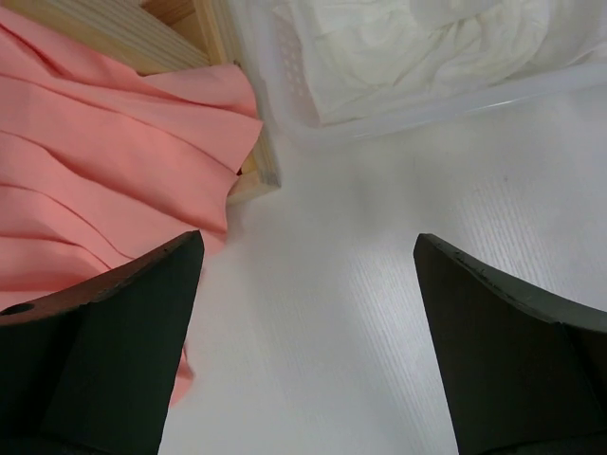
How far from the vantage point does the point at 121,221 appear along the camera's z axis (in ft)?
1.184

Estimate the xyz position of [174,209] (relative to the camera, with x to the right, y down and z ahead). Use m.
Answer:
(-0.117, -0.017, 0.363)

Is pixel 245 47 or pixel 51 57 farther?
pixel 245 47

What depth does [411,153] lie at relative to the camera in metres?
0.372

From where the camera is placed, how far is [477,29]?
35.8 cm

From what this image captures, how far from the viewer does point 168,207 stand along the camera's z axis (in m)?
0.363

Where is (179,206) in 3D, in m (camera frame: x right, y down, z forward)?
(-0.111, -0.021, 0.360)

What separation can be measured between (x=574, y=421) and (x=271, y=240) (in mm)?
355

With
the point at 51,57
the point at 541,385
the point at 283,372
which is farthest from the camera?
the point at 283,372

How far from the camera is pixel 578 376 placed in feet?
0.205

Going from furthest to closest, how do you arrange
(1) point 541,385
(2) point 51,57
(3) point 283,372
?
(3) point 283,372 > (2) point 51,57 > (1) point 541,385

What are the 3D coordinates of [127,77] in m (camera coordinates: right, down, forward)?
(-0.143, -0.128, 0.321)

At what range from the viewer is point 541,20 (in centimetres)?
34.4

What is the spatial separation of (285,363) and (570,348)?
1.180 ft

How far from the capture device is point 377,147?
38.1cm

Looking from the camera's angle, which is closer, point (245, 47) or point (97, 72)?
point (97, 72)

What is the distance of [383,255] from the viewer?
37.5cm

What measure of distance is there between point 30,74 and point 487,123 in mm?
393

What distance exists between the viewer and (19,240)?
34.9 cm

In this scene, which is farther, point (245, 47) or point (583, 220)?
point (245, 47)

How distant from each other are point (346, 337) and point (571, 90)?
31.1cm

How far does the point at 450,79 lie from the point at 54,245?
16.28 inches

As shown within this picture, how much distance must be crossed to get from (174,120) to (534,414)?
34.1 centimetres
